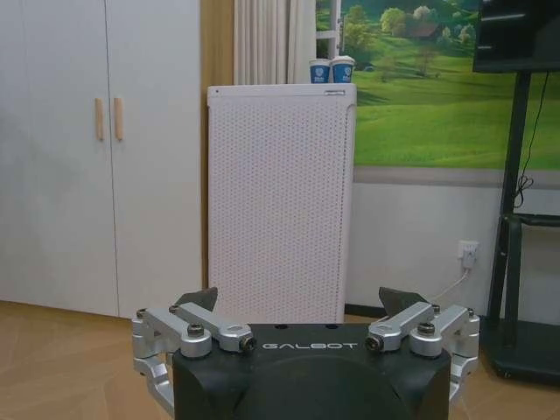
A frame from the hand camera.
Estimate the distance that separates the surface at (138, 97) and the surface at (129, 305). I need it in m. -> My estimate is 0.883 m.
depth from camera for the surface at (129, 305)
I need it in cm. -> Estimated at 150.8 cm.
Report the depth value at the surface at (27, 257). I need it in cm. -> Looks like 159.6 cm.
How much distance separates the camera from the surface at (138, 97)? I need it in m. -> The surface at (138, 97) sits about 1.364 m away.
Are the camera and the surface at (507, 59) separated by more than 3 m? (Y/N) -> N
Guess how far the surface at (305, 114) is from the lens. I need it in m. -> About 1.245 m.
